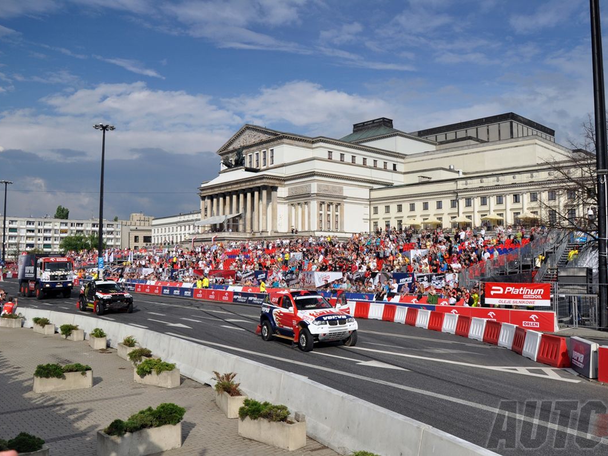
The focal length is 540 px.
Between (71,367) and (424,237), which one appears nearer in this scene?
(71,367)

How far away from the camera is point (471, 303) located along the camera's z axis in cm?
2529

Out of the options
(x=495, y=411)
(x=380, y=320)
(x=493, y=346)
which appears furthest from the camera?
(x=380, y=320)

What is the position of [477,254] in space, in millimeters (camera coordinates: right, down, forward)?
(10988, 1671, 34153)

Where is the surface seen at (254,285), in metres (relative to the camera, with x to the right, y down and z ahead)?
(-4.00, 4.66, 43.86)

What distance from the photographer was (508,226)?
4947 cm

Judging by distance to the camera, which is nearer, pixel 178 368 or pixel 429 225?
pixel 178 368

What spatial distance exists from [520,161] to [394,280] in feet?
175

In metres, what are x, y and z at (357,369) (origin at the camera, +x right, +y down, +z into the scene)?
(1.46, 3.88, 14.82)

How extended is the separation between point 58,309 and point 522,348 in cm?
2760

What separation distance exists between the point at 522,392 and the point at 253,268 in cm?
3728

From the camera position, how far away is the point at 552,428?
941cm

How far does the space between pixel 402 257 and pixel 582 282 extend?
1238 cm

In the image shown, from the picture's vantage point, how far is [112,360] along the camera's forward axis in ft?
57.8

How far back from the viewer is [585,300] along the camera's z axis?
2264cm

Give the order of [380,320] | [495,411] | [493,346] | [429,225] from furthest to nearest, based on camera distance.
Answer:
[429,225] → [380,320] → [493,346] → [495,411]

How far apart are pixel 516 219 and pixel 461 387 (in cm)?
5510

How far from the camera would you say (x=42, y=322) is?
24219mm

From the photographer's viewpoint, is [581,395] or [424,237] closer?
[581,395]

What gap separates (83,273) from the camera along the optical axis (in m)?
62.4

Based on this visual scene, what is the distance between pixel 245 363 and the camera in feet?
39.8

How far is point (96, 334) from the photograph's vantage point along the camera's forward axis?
19.7m

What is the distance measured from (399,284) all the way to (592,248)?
35.6ft
